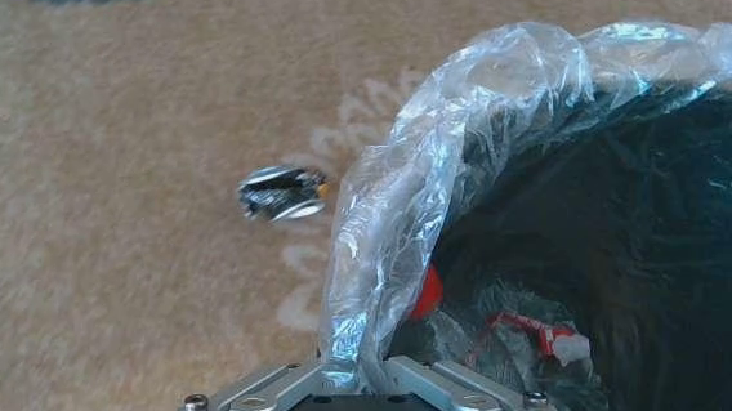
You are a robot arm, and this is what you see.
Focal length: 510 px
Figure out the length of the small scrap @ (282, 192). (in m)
0.079 meters
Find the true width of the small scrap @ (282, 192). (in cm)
4.7 centimeters
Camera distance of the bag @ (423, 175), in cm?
16.7 centimeters
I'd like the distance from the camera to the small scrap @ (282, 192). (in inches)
17.1 inches
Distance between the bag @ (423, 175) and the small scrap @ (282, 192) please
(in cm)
27.7 centimeters
